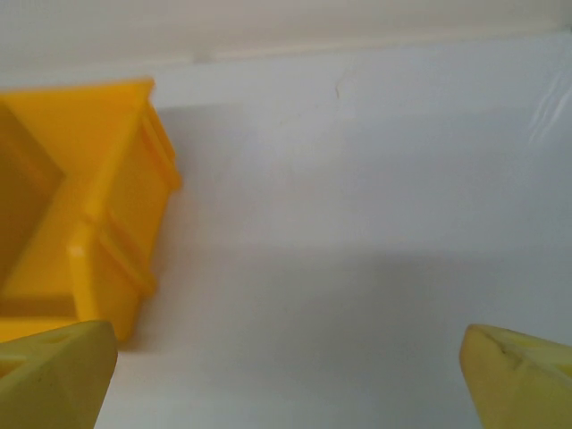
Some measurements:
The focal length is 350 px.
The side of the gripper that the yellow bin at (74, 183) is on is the left.
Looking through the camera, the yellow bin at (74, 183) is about 0.289 m away.
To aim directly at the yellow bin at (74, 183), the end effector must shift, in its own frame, down.
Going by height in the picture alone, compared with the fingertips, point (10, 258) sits higher.
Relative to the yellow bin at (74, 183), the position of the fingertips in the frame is lower.
